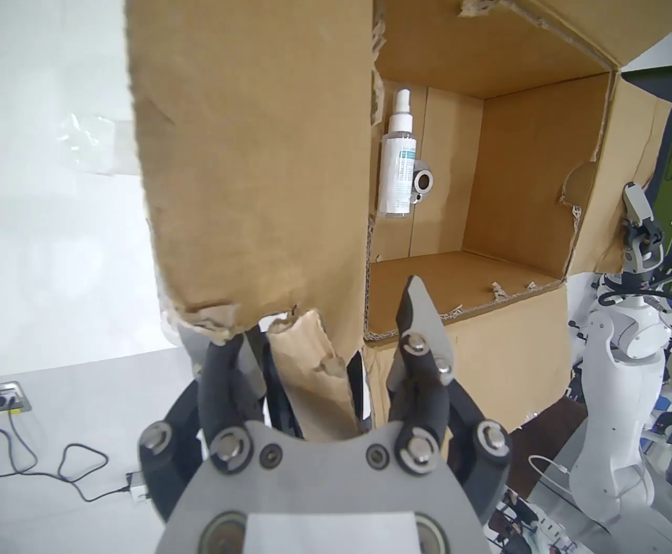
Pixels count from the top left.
How far into the scene is the surface at (549, 390), counting from the camera? A rough figure will do. Tell me briefly.
Close to 275mm.
Range to the surface at (450, 116)? A rough figure will do. Tell me briefly.
I'd estimate 329mm.
What depth would a depth sensor at the camera report for the small metal fitting @ (421, 185)? A rough figure will do. Tell me briefly.
Depth: 334mm.
Could you estimate how far the surface at (392, 153) is from the camera? A rough figure will do. Tell me briefly.
The surface at (392, 153) sits about 284mm away.
Distance of the surface at (506, 402) relative to the small metal fitting @ (421, 185)? A rough figure will do. Tell me briefly.
Close to 270mm.
Between the surface at (392, 153) and the surface at (111, 467), what's the distance? A rough figure will do. Tell me briefly.
Best guess: 1353mm.
